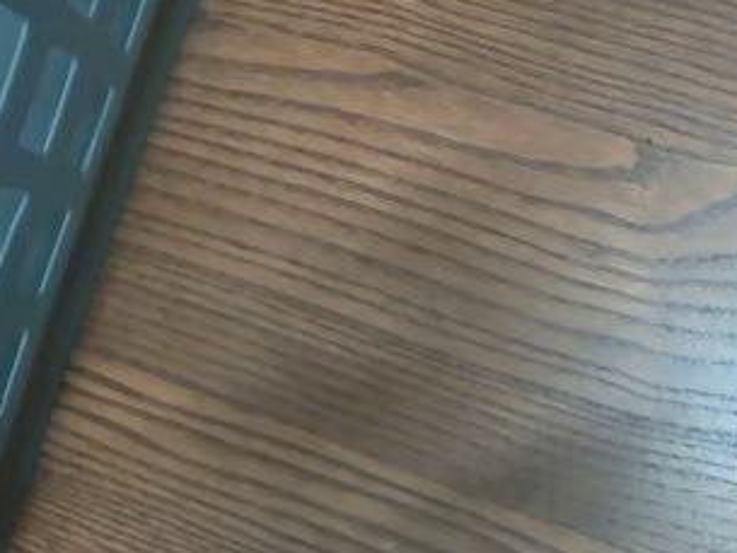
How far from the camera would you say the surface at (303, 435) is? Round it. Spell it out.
twenty-six centimetres
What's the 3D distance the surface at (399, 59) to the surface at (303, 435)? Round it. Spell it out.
thirteen centimetres
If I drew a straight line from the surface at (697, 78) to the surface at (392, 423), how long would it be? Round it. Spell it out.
fifteen centimetres
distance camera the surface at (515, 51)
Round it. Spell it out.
twenty-six centimetres
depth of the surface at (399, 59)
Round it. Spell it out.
twenty-seven centimetres
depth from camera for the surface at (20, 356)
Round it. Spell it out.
twenty-three centimetres
